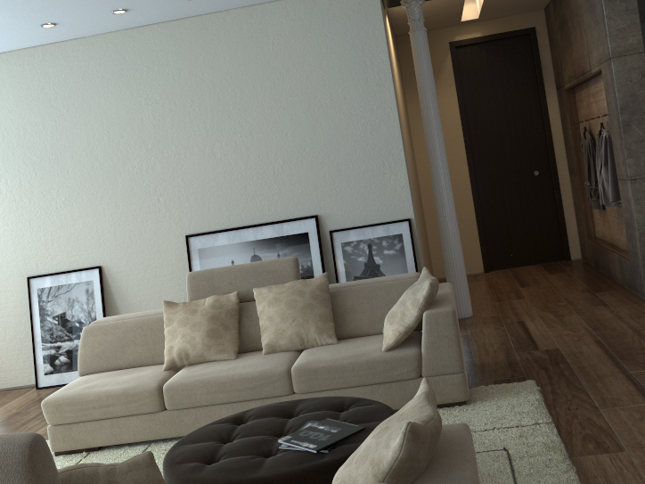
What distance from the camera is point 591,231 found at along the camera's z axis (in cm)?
878

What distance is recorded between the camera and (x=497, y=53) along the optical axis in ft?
30.6

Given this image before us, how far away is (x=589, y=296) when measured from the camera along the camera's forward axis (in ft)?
23.4

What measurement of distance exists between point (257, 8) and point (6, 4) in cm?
204

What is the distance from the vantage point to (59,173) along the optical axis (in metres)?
7.08

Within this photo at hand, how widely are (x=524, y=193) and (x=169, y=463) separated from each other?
6972mm

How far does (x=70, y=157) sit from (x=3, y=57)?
1.08 metres

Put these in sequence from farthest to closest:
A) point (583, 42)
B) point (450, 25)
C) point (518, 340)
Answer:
point (450, 25) → point (583, 42) → point (518, 340)

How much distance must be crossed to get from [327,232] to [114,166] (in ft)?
6.48

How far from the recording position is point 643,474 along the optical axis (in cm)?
331

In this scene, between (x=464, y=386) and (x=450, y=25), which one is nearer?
(x=464, y=386)

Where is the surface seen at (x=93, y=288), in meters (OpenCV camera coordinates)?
(-2.03, 0.41, 7.10)

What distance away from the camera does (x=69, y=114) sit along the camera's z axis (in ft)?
23.0

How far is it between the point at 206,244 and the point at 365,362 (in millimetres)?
2729

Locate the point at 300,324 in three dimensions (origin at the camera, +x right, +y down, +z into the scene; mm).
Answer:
(-136, 522, 5030)

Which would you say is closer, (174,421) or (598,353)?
(174,421)

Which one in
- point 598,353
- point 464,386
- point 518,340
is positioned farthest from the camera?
point 518,340

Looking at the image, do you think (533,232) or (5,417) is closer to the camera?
(5,417)

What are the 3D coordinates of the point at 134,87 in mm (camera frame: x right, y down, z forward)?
(-1639, -1348, 6904)

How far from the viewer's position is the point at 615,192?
6988 millimetres

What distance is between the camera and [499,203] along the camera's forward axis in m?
9.51

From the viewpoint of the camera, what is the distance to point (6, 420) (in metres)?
6.18

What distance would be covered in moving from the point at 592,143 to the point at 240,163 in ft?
12.0
